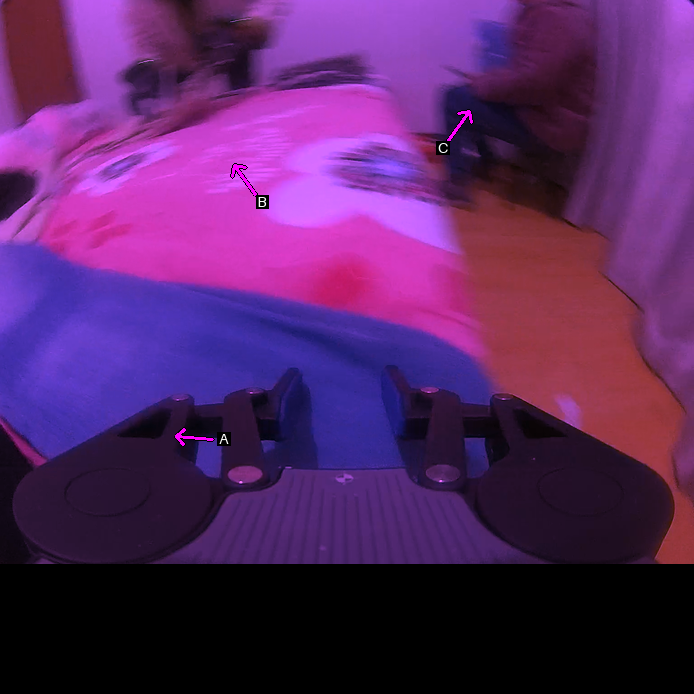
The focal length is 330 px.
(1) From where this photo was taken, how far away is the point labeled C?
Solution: Depth: 40 inches.
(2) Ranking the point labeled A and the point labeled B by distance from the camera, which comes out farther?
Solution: The point labeled B, it's more distant.
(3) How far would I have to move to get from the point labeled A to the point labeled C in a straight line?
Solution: Around 49 inches.
